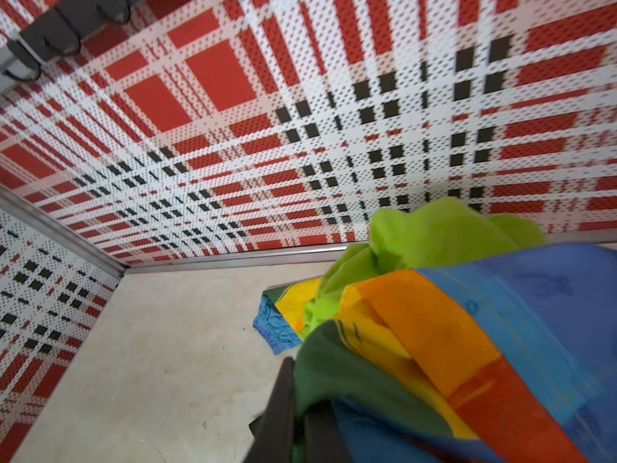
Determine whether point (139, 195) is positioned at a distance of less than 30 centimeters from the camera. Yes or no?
no
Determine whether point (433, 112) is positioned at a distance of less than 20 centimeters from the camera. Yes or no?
no
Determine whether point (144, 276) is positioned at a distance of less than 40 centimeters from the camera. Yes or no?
no
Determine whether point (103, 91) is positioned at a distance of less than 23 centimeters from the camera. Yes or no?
no
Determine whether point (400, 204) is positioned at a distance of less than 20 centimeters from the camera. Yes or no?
no
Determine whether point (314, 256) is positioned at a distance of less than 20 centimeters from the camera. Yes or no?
no
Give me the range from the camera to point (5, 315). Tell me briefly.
Its depth is about 58 centimeters.
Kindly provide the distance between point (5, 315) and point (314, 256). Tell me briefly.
That's roughly 72 centimeters.
